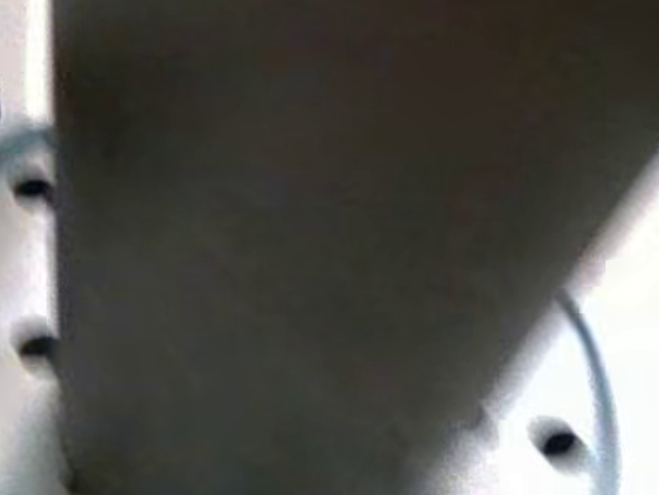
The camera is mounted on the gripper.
A straight line from the cup at (353, 65) to the surface at (245, 109) would be 1.2 centimeters long.
In terms of distance to the camera, between the cup at (353, 65) and the surface at (448, 299) the larger belongs to the surface at (448, 299).
Relative to the camera, the surface at (245, 109) sits at a depth of 9.7 centimeters.
Of the surface at (258, 352) and the surface at (135, 482), the camera is closer to the surface at (258, 352).
